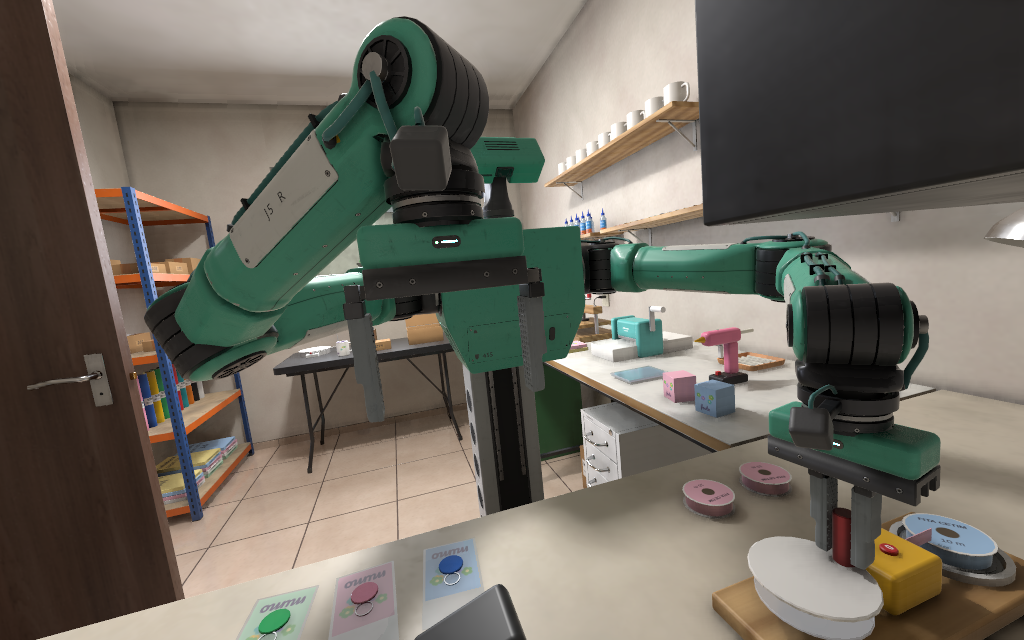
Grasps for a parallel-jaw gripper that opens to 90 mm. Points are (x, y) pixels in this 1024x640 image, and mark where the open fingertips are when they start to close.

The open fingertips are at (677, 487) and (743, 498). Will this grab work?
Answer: Yes

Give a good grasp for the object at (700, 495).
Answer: [[676, 497], [742, 506]]

